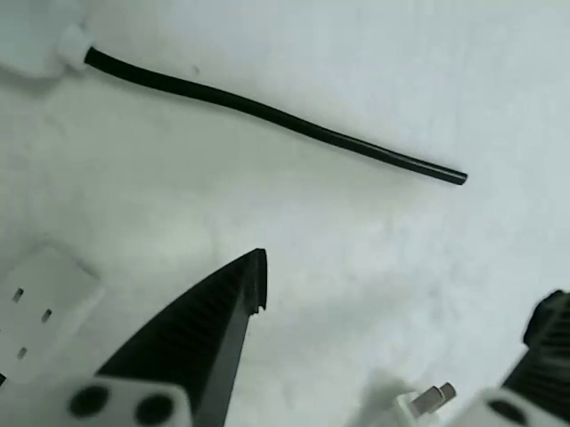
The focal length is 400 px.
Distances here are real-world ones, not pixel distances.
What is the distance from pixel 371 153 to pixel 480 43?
0.052 meters

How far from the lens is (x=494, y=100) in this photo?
0.478ft

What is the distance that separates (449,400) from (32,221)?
198 millimetres

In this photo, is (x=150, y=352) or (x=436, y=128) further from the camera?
(x=436, y=128)

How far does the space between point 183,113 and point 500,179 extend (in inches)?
4.85

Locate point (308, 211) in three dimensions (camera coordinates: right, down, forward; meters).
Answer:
(0.012, 0.001, 0.164)

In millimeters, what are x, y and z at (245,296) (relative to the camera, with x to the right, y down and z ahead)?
(-10, 25, 117)

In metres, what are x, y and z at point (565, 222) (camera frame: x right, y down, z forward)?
(0.112, 0.005, 0.159)

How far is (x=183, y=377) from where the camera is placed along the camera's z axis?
82mm

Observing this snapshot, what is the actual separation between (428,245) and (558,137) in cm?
6.1

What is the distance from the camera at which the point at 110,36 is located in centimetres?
14.6

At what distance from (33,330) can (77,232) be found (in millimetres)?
57

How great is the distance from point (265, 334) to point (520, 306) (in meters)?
0.110

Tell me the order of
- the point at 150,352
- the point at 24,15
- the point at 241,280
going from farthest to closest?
the point at 24,15
the point at 241,280
the point at 150,352

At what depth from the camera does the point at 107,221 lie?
0.171m

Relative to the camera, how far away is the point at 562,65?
0.141 metres

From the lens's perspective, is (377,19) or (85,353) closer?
(377,19)

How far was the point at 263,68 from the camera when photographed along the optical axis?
0.480ft

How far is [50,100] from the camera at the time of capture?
0.511 feet

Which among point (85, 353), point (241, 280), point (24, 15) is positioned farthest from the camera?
point (85, 353)

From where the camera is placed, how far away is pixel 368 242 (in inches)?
6.66

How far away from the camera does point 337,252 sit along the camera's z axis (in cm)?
17.1
